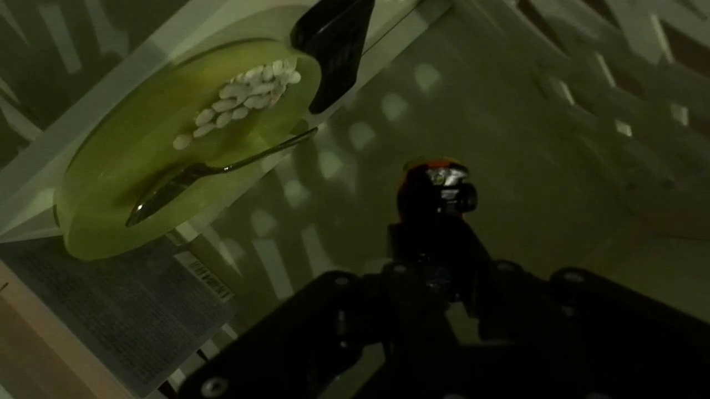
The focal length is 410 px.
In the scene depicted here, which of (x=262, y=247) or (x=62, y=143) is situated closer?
(x=62, y=143)

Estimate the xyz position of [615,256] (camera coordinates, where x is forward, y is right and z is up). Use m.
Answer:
(0.397, 0.251, -0.054)

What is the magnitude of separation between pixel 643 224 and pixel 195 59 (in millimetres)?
424

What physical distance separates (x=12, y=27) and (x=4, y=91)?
0.073 meters

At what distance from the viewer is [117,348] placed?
0.232 m

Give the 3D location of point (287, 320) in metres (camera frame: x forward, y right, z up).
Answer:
(0.101, -0.017, -0.030)

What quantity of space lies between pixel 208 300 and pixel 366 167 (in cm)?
19.3

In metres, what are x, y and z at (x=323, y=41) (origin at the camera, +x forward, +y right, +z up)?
(0.266, -0.022, 0.104)

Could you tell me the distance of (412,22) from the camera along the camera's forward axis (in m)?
0.400

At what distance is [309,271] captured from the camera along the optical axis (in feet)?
1.377

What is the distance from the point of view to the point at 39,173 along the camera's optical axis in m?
0.187

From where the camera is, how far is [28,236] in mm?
229

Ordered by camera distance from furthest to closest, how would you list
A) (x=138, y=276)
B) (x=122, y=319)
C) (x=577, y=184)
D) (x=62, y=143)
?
1. (x=577, y=184)
2. (x=138, y=276)
3. (x=122, y=319)
4. (x=62, y=143)

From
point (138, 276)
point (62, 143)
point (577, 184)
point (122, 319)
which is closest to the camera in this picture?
point (62, 143)

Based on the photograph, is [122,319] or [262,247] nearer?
[122,319]

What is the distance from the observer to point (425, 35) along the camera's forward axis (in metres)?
0.407

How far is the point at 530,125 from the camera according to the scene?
1.330 ft

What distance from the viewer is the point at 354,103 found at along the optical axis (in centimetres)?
41.2

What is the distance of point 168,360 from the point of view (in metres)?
0.258

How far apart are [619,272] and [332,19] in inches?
13.46

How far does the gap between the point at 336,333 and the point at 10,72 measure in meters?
0.493

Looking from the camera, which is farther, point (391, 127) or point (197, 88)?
point (391, 127)

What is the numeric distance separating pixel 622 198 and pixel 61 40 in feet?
1.928
